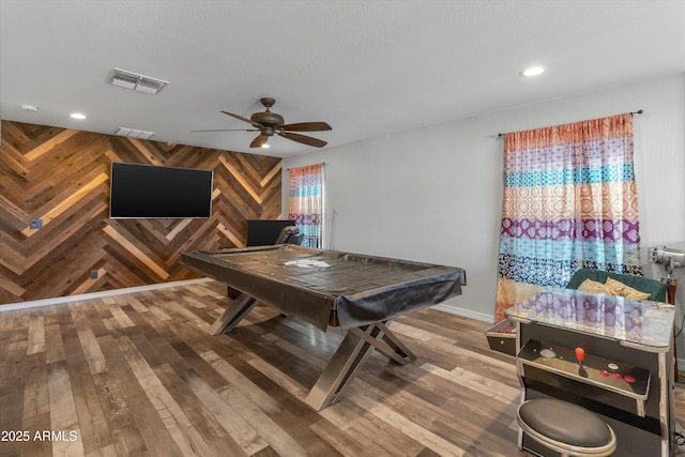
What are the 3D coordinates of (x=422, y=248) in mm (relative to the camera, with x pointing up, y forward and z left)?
(-283, 4289, -1111)

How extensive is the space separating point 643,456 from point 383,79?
2882mm

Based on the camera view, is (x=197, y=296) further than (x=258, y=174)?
No

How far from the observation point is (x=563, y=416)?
1.21m

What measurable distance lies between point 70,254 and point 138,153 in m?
1.79

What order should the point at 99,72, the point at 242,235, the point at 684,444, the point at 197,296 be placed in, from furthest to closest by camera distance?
1. the point at 242,235
2. the point at 197,296
3. the point at 99,72
4. the point at 684,444

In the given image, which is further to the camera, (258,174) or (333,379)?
(258,174)

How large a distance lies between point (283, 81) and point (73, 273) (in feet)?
14.1

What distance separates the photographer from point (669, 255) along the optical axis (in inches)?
96.4

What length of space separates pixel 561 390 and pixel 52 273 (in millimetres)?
5899

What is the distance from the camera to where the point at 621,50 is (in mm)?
2223

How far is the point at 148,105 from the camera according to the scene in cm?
342

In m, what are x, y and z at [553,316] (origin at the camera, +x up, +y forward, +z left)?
(-0.44, 1.56, -1.07)

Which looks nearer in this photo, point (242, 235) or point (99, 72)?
point (99, 72)

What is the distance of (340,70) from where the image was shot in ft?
8.36

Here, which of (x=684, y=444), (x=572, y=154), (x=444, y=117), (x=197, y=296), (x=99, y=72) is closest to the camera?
(x=684, y=444)

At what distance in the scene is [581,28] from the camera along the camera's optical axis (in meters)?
1.96

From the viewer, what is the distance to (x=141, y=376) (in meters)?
2.42

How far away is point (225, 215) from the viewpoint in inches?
235

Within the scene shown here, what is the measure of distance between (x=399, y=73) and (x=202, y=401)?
293 centimetres

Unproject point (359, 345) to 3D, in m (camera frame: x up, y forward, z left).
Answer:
(-0.85, 2.25, -0.12)

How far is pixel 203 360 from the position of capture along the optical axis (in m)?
2.70

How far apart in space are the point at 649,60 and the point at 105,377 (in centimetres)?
487
